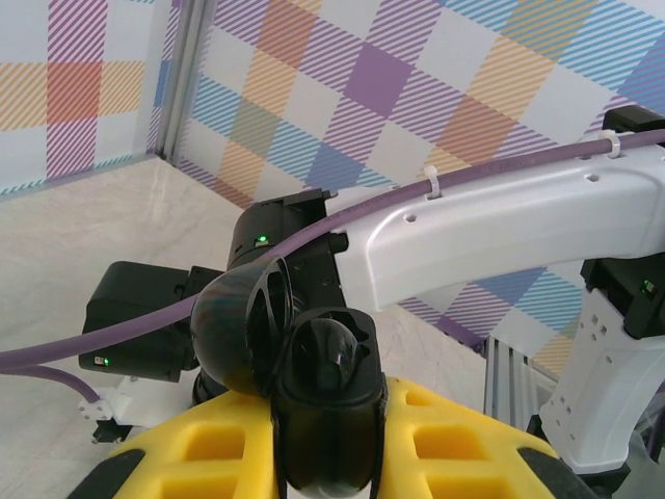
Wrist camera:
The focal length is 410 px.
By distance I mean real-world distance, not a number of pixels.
**Please estimate how far the point at (325,36) lies from the point at (228,378). Round it. Reply in plain English.**
69 cm

**What is the distance between the camera and the point at (497,279)? Round it. Reply in plain English.**
Roughly 71 cm.

**Which object lies further away from the lens, the point at (387,188) or the point at (102,141)? Reply in plain English.**
The point at (102,141) is farther.

**Determine whether the point at (228,378) or the point at (238,227) is closer to the camera. Reply in plain English.**
I'd say the point at (228,378).

**how far the point at (102,141) from the point at (445,50)
Round it. Reply in plain English.**
About 58 cm.

**Is the camera more than 40 cm away from the point at (445,50)? True or false?**
True.

**What depth would a depth sensor at the camera report for the point at (325,36)? Round it. Reply in plain English.**
Around 66 cm.

